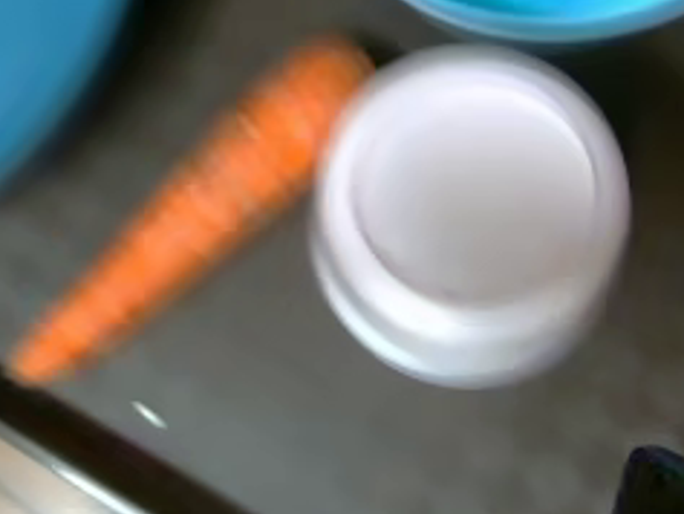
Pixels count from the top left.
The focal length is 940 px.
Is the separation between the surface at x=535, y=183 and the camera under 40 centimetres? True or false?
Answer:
True.
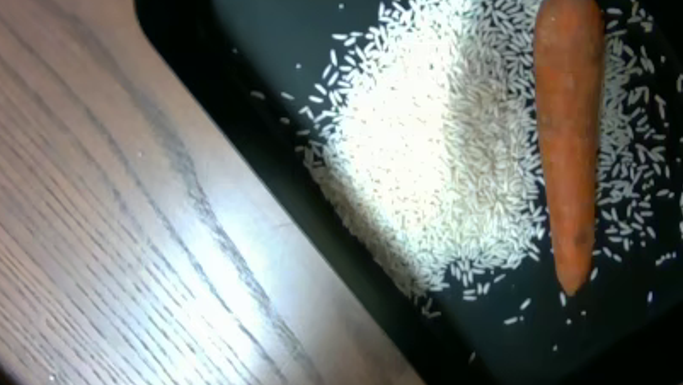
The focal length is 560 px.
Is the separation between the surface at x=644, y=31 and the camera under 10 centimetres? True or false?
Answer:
False.
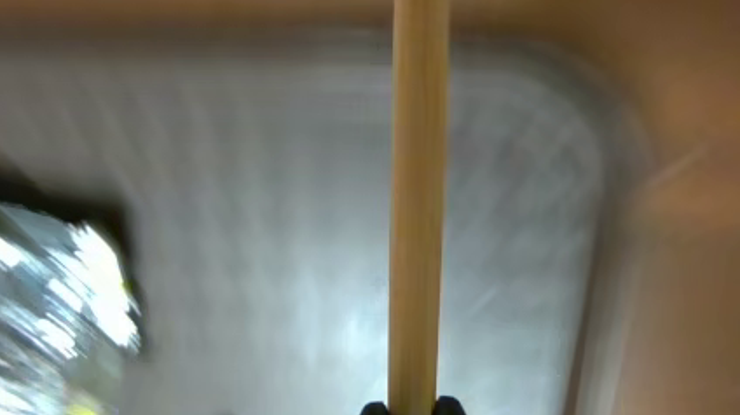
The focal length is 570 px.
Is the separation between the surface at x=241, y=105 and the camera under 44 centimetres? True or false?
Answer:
True.
